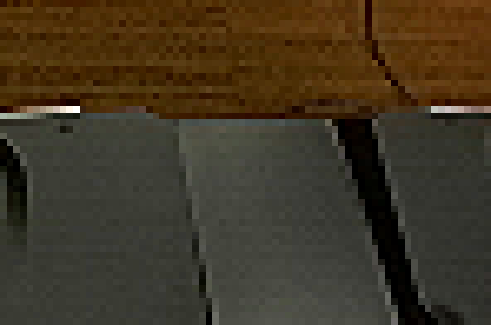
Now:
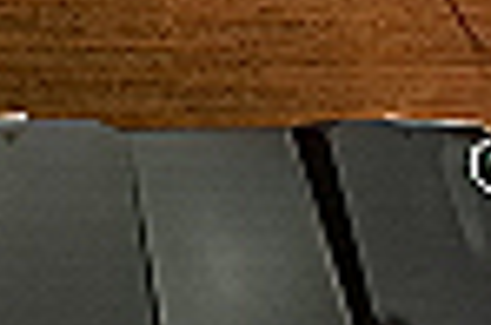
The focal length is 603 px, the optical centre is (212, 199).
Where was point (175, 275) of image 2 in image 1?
[223, 263]
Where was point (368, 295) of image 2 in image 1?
[414, 283]
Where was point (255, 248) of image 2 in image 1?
[300, 237]
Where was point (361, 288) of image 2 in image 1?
[407, 277]
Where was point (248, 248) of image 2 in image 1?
[294, 237]
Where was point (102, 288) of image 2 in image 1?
[155, 275]
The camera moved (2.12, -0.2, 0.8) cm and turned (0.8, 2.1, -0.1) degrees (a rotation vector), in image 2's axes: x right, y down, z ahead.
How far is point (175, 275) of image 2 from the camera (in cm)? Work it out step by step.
In image 1: (223, 263)
Lens distortion: small
Without the rotation = (223, 263) rotated by (-0.8, -2.1, 0.1) degrees = (201, 272)
Disparity in x = 201 - 175 = 26 px
Pixels from centre = 201 - 212 = -11 px
Depth = (focal length * move right - pixels from centre * move ahead) / disparity = (603 * 2.12 - (-11) * 0.8) / 26 = (1278.36 - (-8.8)) / 26 = 1287.16 / 26 = 49.5 cm
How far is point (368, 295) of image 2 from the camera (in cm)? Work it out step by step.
In image 1: (414, 283)
Lens distortion: small
Without the rotation = (414, 283) rotated by (-0.8, -2.1, 0.1) degrees = (390, 291)
Disparity in x = 390 - 368 = 22 px
Pixels from centre = 390 - 212 = 178 px
Depth = (focal length * move right - pixels from centre * move ahead) / disparity = (603 * 2.12 - 178 * 0.8) / 22 = (1278.36 - 142.4) / 22 = 1135.96 / 22 = 51.6 cm
